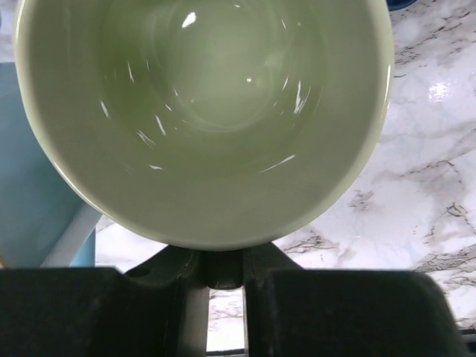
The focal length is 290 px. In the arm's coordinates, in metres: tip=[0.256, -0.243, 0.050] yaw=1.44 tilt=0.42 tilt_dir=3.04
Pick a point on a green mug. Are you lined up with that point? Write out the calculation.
Green mug: pixel (212, 123)
Spot straight below the gripper: (227, 218)
Offset right in the image ≈ -0.008 m
Offset up in the image ≈ 0.045 m
Image right, in the arm's axes = (cos(yaw), sin(yaw)) = (cos(1.44), sin(1.44)) = (0.130, 0.991)
Image up, in the arm's axes = (-sin(yaw), cos(yaw)) = (-0.991, 0.130)
Move = offset right · image right + offset up · image up = -0.008 · (0.130, 0.991) + 0.045 · (-0.991, 0.130) = (-0.046, -0.002) m
Target = tip + move = (0.256, -0.243) + (-0.046, -0.002) = (0.210, -0.245) m
Distance to move = √((-0.046)² + (-0.002)²) = 0.046 m
Lined up (within 0.02 m)? 0.046 ≥ 0.02, so no
